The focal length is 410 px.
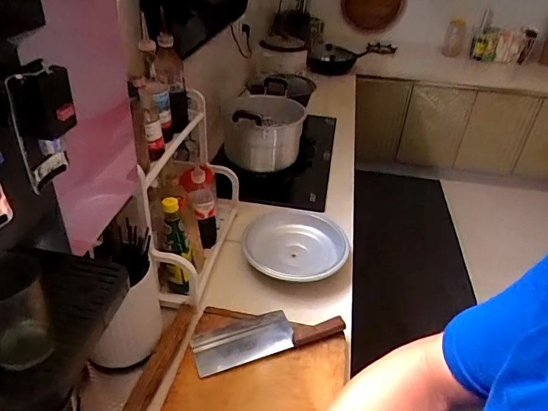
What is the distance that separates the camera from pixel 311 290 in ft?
3.313

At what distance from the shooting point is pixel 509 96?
94.94 inches

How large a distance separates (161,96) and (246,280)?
47.2cm

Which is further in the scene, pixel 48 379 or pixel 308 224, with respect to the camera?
pixel 308 224

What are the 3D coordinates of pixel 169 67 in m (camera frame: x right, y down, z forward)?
(-0.230, -0.305, 0.907)

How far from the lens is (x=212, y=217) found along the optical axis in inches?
40.63

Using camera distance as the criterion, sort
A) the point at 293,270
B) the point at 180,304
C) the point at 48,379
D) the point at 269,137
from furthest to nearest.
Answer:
1. the point at 269,137
2. the point at 293,270
3. the point at 180,304
4. the point at 48,379

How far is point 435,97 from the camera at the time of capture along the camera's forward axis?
2444 mm

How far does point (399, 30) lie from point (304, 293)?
1.977 meters

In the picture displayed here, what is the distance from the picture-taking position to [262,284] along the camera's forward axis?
1010 millimetres

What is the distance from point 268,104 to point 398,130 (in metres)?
1.493

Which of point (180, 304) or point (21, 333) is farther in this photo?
point (180, 304)

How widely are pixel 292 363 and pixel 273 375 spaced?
0.046 metres

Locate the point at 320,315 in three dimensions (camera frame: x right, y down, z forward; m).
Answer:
(0.110, 0.260, 0.971)

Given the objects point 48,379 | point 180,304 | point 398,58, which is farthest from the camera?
point 398,58

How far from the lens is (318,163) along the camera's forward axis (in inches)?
66.74

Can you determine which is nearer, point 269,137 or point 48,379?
point 48,379

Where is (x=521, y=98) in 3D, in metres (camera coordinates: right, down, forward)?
(1.433, -0.620, 2.382)

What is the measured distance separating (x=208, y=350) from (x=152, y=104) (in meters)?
0.518

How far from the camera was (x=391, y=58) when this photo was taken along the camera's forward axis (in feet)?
8.203

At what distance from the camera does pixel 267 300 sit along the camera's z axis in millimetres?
988

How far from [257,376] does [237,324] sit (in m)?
0.123

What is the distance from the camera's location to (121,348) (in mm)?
825
